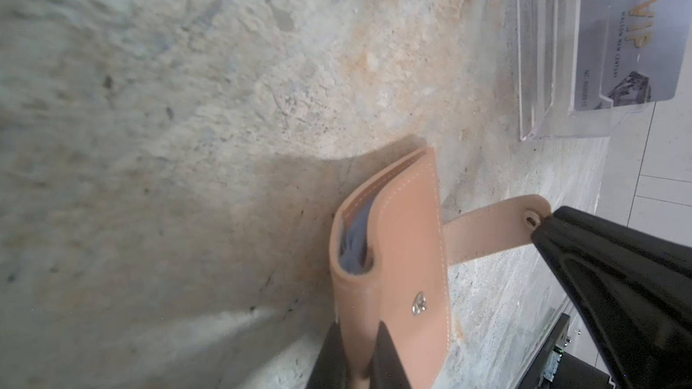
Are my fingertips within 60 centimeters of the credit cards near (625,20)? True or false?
True
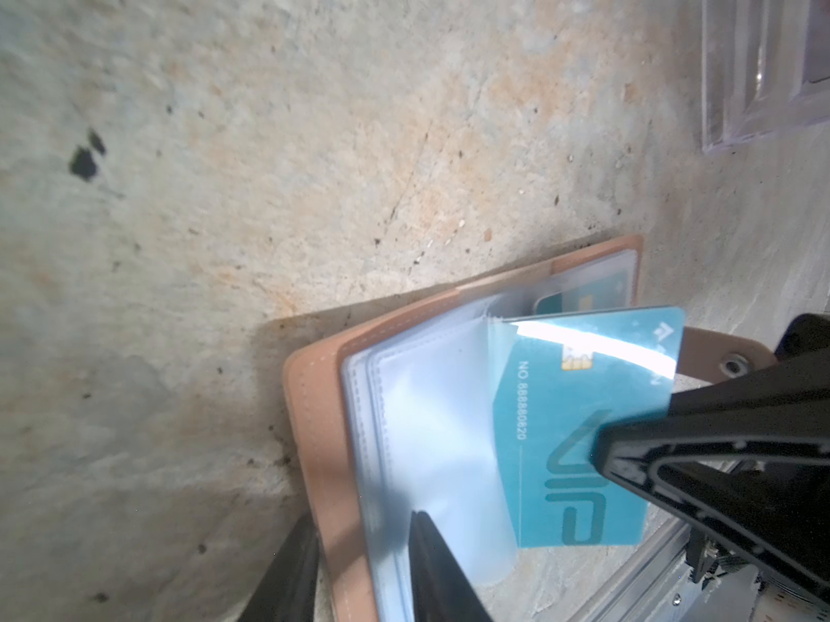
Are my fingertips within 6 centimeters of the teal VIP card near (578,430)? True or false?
False
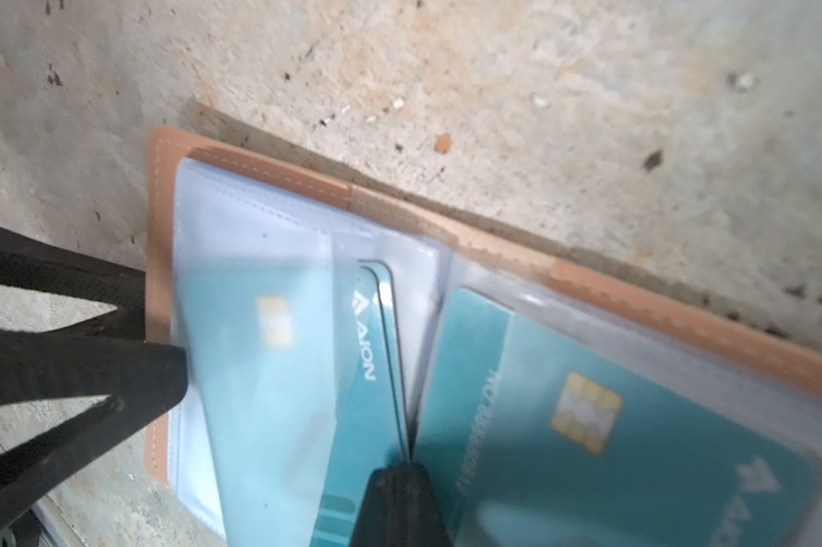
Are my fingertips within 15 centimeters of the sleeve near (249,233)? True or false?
True
